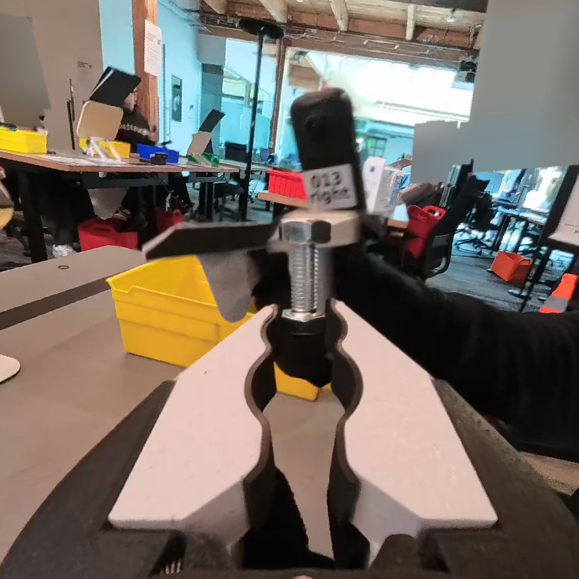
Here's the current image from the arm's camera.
the yellow bin seen at x=161, y=310 compared to the silver bolt seen at x=306, y=277, nearer: the silver bolt
point x=0, y=202 compared to the hex nut seen at x=306, y=232, nearer: the hex nut seen at x=306, y=232
the grey table seen at x=32, y=429 compared to point x=410, y=215, nearer: the grey table seen at x=32, y=429
point x=566, y=410 compared to point x=109, y=512, nearer: point x=109, y=512
